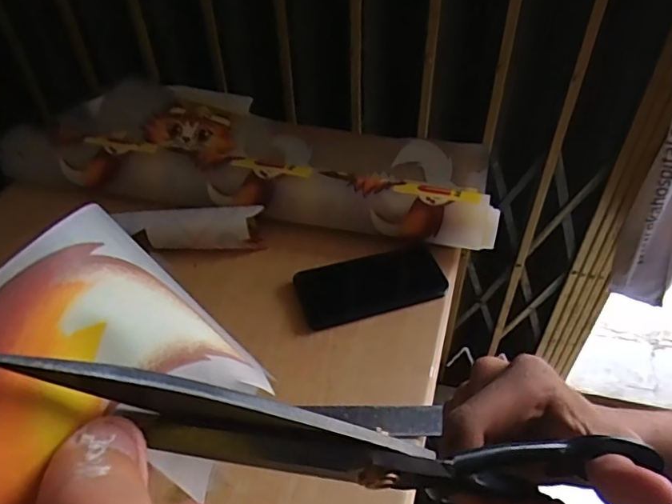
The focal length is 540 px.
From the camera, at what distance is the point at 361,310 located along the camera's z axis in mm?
551

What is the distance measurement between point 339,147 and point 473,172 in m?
0.191

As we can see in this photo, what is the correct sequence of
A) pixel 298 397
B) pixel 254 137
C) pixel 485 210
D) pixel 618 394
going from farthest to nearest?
pixel 618 394 → pixel 254 137 → pixel 485 210 → pixel 298 397

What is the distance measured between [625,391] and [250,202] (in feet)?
3.814

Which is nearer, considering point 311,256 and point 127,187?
point 311,256

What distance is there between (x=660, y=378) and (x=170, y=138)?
4.340 ft

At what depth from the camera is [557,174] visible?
899 millimetres

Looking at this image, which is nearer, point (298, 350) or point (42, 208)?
point (298, 350)

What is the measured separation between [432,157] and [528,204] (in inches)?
12.42

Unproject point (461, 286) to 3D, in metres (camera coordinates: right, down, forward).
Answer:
(0.258, 0.072, 1.088)

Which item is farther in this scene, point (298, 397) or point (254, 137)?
point (254, 137)

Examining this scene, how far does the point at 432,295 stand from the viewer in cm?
56.1

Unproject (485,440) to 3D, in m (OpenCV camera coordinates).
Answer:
(0.062, 0.079, 0.217)

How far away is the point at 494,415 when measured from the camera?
0.714 ft

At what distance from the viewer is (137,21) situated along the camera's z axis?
849mm

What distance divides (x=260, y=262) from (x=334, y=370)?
16.3 cm

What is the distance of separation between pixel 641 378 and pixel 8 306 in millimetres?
1542

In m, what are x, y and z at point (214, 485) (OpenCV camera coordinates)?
(-0.096, 0.186, 0.423)

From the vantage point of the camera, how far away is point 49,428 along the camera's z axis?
102mm

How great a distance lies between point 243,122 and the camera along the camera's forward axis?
0.726 m

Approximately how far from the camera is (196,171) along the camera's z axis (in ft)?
2.089

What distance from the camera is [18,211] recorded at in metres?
0.662

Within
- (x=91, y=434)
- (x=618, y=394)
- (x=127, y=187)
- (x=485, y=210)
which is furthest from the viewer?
(x=618, y=394)
